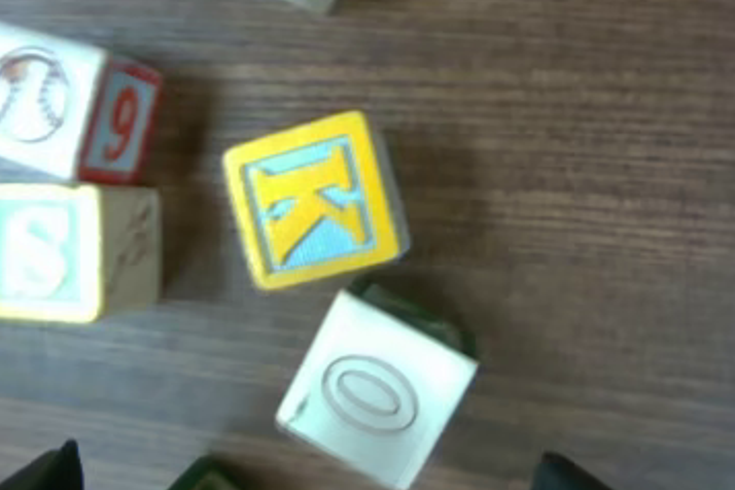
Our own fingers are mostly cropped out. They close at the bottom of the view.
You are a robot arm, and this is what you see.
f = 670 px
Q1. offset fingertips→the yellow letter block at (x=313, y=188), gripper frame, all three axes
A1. 0.1 in right, then 1.0 in up, then 2.0 in forward

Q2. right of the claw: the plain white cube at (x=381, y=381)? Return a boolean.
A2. True

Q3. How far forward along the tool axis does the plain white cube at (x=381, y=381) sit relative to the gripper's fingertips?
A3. 1.4 in

